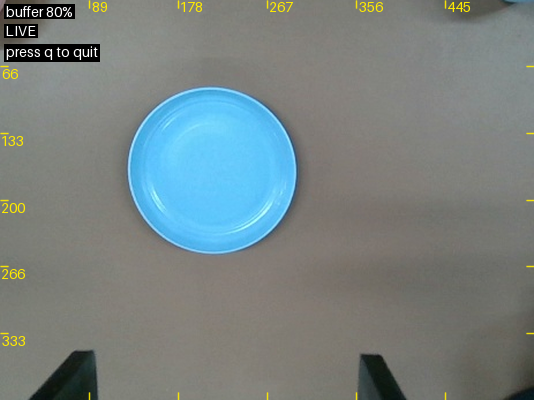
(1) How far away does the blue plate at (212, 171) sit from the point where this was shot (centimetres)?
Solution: Close to 54.8 centimetres.
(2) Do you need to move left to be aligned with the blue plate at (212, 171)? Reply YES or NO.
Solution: YES.
